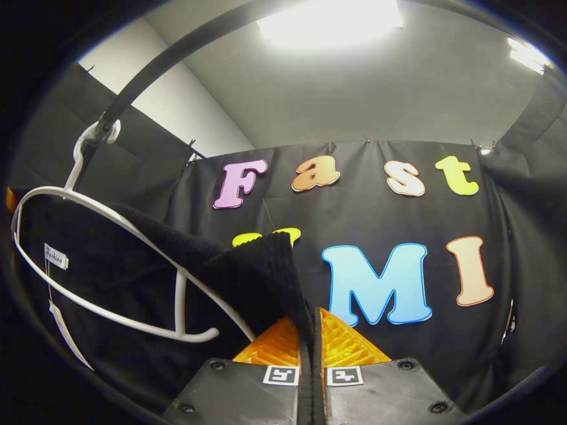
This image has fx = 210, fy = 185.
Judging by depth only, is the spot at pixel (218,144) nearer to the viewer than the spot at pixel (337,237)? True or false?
false
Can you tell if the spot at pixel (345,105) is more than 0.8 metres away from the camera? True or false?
true
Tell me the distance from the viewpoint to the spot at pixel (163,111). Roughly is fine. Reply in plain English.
Measured from the camera, the spot at pixel (163,111) is 1.4 metres away.
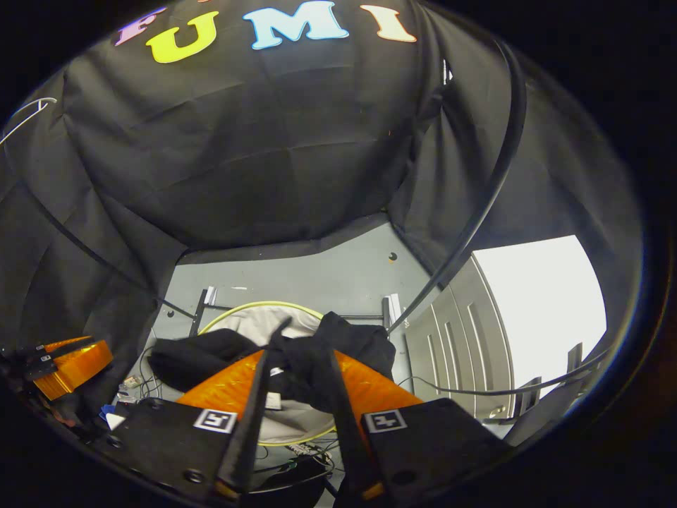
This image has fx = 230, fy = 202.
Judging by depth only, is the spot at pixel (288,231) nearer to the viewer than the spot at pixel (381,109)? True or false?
false
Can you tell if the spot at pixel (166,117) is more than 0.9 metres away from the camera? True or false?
false
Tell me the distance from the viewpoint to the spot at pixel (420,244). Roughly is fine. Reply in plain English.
Measured from the camera, the spot at pixel (420,244) is 1.0 metres away.
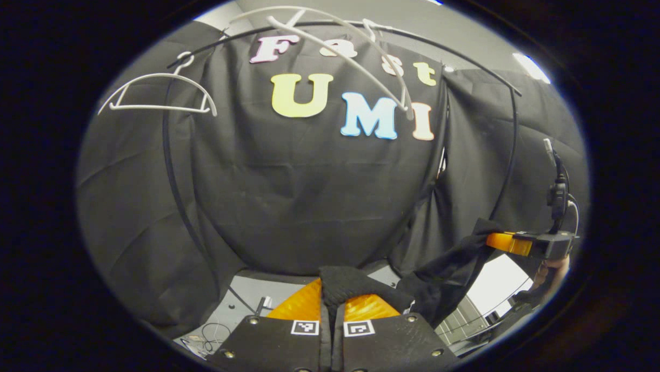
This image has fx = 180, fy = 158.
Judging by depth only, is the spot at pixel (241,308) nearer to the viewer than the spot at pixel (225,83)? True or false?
false
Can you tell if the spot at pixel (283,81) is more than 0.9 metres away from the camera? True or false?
false
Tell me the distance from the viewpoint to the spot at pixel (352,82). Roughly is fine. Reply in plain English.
Measured from the camera, the spot at pixel (352,82) is 0.7 metres away.
